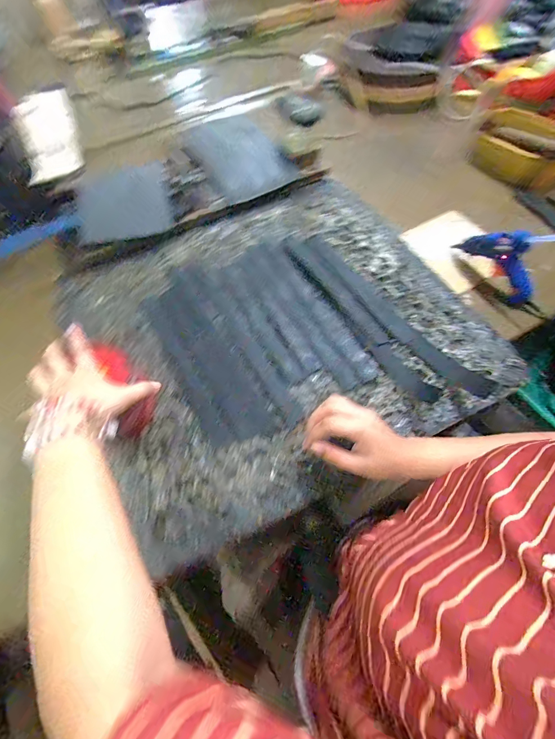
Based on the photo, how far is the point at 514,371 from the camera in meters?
0.469

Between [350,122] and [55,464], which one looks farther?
[350,122]

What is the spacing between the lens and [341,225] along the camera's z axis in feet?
2.063

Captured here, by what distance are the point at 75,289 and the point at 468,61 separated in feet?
3.333

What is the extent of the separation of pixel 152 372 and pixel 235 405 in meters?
0.128

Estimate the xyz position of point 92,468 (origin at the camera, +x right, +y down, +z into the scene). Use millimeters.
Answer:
(-153, 81, 286)

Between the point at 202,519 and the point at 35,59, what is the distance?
132.1 cm

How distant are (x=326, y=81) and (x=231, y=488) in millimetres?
968

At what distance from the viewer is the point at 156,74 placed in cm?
101.8

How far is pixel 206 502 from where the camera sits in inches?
15.84

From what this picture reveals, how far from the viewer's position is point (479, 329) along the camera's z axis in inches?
19.99

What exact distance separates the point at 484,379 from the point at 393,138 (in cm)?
64.9

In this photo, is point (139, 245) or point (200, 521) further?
point (139, 245)

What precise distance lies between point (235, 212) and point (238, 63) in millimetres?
815

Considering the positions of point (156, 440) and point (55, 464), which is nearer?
point (55, 464)

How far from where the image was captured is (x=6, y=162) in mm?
585

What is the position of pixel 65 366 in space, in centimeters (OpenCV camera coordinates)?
(-23.0, -0.3, 37.6)

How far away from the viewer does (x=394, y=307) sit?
0.533 m

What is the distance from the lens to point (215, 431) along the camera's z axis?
0.443 metres

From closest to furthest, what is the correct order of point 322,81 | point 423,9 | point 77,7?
point 322,81 < point 423,9 < point 77,7

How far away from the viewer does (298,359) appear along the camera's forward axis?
493 millimetres

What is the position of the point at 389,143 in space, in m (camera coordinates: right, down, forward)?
(0.268, -0.543, 0.834)

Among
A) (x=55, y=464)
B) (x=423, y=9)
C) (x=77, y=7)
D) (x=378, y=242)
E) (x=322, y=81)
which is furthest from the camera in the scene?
(x=77, y=7)
